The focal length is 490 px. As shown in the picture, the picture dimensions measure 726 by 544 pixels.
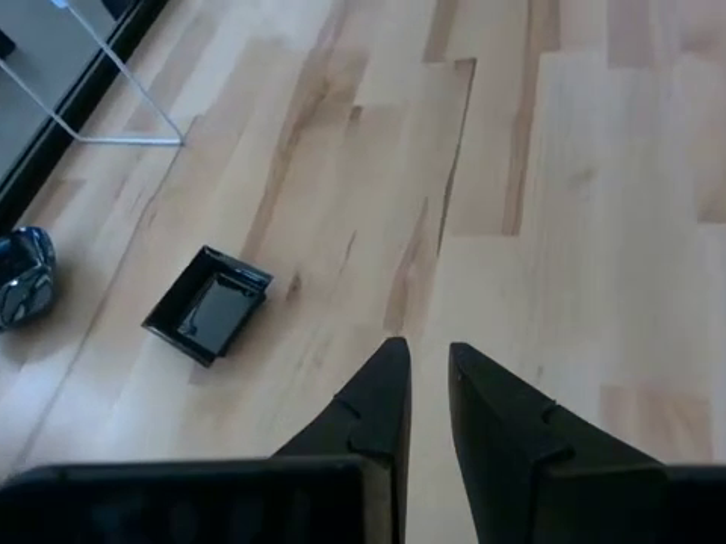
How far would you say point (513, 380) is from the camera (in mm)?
84

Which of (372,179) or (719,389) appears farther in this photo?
(372,179)

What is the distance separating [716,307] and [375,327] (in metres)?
0.17

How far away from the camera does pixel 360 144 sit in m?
0.35

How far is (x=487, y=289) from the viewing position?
26.0 centimetres

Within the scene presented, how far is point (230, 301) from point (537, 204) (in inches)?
7.46

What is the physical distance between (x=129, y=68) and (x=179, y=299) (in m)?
0.32

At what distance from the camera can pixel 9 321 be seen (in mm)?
327

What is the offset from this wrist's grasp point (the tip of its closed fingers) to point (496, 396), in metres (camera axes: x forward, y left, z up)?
(-0.032, -0.006, 0.000)

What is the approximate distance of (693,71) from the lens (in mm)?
293

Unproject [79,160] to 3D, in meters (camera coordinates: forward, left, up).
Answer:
(0.442, 0.249, 0.098)

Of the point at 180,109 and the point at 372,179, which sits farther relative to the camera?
the point at 180,109

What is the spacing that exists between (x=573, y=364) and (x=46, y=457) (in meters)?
0.30

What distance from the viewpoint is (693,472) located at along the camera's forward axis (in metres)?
0.04

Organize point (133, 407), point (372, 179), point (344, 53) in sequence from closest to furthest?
point (133, 407) < point (372, 179) < point (344, 53)

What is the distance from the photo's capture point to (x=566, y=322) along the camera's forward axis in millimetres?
238

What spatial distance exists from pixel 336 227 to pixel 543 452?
0.858 ft

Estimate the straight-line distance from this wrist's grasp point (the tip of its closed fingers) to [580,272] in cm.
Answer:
17.2

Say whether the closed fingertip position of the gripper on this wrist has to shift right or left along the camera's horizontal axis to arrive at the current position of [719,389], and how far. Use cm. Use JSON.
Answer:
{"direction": "right", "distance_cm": 13.9}

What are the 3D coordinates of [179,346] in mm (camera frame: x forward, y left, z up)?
(286, 105, -43)

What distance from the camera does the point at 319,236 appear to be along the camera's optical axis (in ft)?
1.03

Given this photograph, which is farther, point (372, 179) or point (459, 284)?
point (372, 179)

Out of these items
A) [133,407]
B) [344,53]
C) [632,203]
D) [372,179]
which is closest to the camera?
[632,203]

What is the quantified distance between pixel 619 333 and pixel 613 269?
0.115 feet

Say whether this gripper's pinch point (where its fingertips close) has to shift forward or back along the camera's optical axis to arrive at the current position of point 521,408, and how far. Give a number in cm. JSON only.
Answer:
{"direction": "back", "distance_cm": 3.7}

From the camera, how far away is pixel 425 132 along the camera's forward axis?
1.098ft

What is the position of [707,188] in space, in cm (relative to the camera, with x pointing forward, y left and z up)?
(25.1, -18.4, 4.5)
